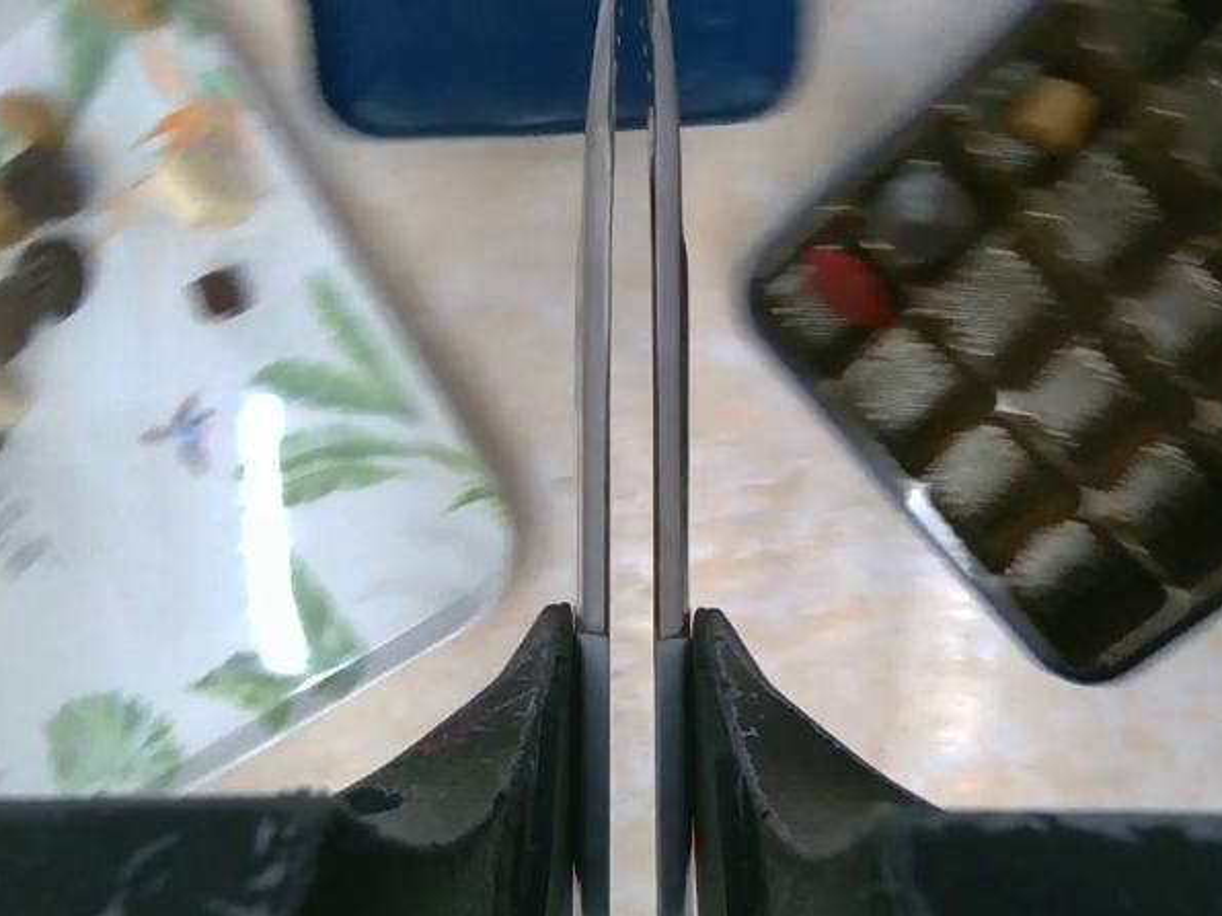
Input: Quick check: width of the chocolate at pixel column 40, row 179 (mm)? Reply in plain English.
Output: To grasp the chocolate at pixel column 40, row 179, the gripper must open about 28 mm.
